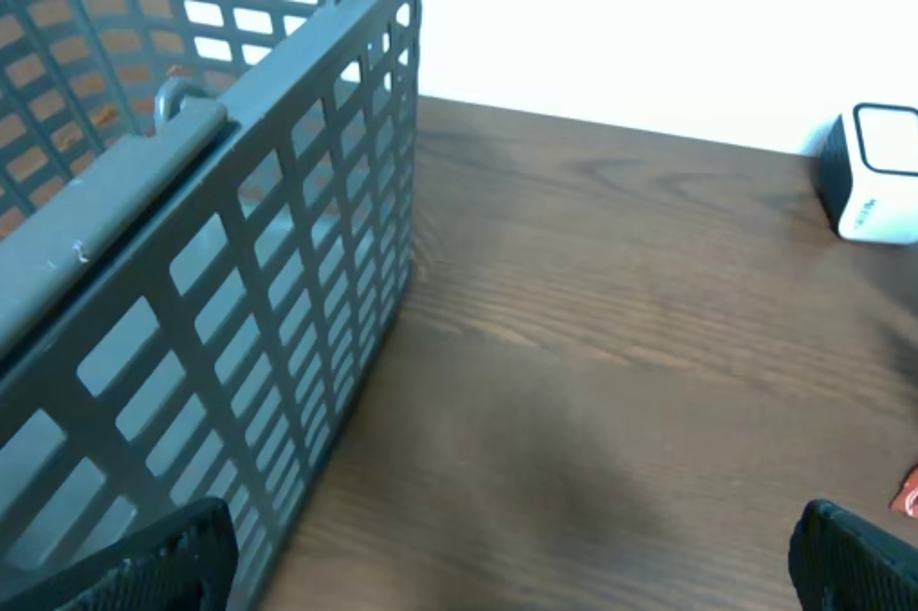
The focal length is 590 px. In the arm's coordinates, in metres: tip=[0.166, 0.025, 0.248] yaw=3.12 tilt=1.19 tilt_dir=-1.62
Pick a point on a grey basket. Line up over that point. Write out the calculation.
Grey basket: at (154, 336)
Spot straight below the gripper: below the picture
Gap right in the picture ≈ -0.092 m
Gap up in the picture ≈ 0.062 m
Picture right, in the arm's axes = (cos(yaw), sin(yaw)) = (cos(3.12), sin(3.12)) = (-1.000, 0.022)
Picture up, in the arm's axes = (-sin(yaw), cos(yaw)) = (-0.022, -1.000)
Move = gap right · picture right + gap up · picture up = -0.092 · (-1.000, 0.022) + 0.062 · (-0.022, -1.000) = (0.091, -0.064) m
New position = tip + move = (0.166, 0.025) + (0.091, -0.064) = (0.257, -0.039) m
Distance to move = √(0.091² + (-0.064)²) = 0.111 m
Already lined up (within 0.02 m)? 0.111 ≥ 0.02, so no
